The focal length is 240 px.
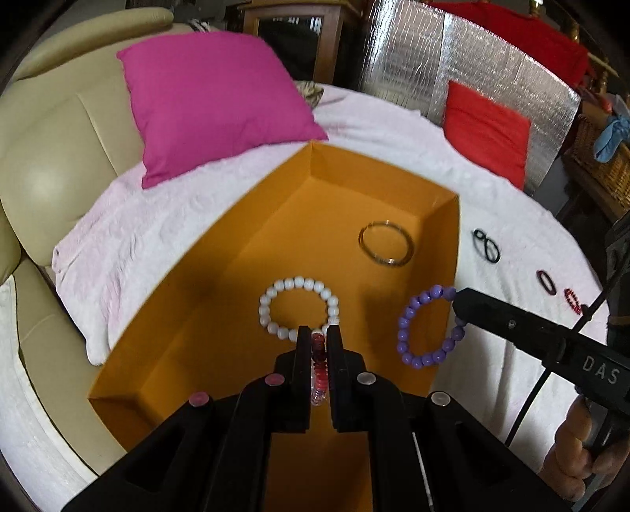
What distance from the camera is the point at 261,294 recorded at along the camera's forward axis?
0.214 meters

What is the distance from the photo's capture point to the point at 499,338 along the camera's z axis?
20.6 centimetres

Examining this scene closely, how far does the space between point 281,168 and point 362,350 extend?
0.198m

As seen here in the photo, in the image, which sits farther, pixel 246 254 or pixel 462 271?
pixel 462 271

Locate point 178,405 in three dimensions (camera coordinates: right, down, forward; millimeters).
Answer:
(-110, 109, 152)

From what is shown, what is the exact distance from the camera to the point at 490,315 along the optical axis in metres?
0.101

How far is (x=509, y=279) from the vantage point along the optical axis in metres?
0.266

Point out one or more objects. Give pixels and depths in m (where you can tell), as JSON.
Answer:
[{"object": "gold bangle", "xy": [364, 245]}, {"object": "dark ring", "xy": [546, 281]}, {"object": "white bead bracelet", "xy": [293, 283]}, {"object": "cream sofa", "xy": [58, 158]}, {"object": "red cushion", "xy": [487, 129], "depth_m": 0.630}, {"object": "pale pink blanket", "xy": [394, 129], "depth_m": 0.541}]

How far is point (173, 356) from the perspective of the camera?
0.574 ft

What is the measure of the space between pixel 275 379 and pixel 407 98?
3.788 feet

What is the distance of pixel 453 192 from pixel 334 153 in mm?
154

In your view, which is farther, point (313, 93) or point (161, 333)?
point (313, 93)

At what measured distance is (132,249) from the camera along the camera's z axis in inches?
9.27

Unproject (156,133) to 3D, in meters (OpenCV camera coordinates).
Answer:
(-0.251, -0.218, 0.279)

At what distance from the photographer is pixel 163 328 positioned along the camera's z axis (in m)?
0.168

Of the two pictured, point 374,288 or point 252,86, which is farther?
point 252,86

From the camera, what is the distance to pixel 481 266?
10.85 inches

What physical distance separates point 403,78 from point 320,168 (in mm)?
893
